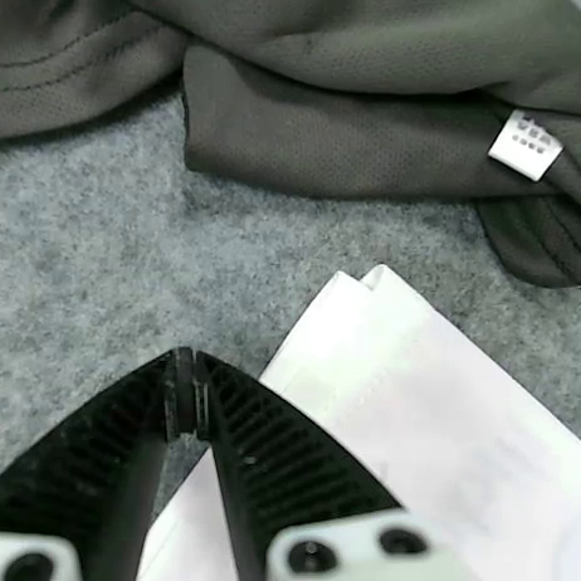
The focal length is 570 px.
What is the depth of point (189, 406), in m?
0.123
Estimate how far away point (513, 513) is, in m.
0.160
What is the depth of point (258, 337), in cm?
15.4
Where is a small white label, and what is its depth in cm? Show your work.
Pixel: (526, 145)
Edges: (501, 129), (552, 161)
Apparent span = sqrt((552 - 501)^2 + (161 - 129)^2) = 60 px
Actual span ≈ 1.4 cm
Distance from the camera = focal length * actual span / apparent span = 570 * 1.4 / 60 = 13.3 cm
